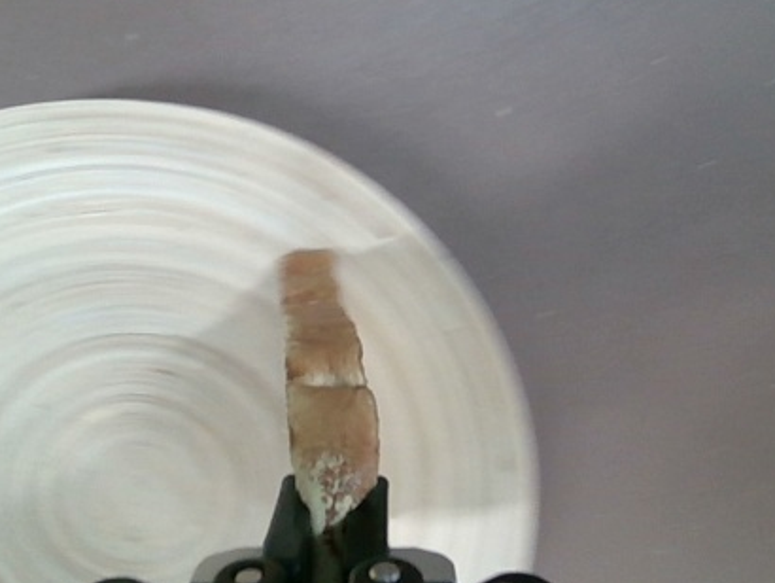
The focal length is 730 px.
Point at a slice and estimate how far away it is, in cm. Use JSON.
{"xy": [326, 379], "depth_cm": 15.5}
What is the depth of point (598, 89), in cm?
30.3
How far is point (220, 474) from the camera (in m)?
0.286
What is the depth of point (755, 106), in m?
0.314
